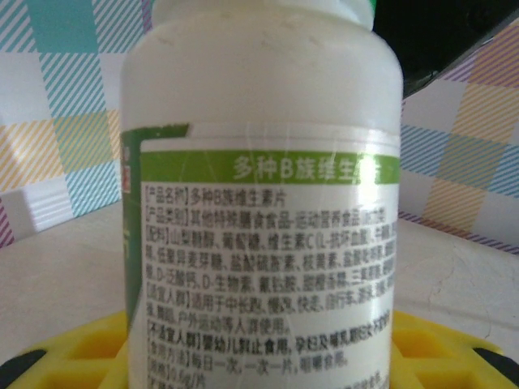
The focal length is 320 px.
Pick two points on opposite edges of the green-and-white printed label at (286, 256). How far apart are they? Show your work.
Actual size ≈ 4.7 cm
Endpoints: (126, 256), (394, 256)
Apparent size = 394 - 126 = 268 px
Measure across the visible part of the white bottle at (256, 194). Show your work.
Actual size ≈ 4.8 cm
Endpoints: (123, 194), (397, 194)
Apparent size = 397 - 123 = 274 px
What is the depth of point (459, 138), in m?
0.570
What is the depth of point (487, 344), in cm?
6.3
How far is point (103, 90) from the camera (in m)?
0.513
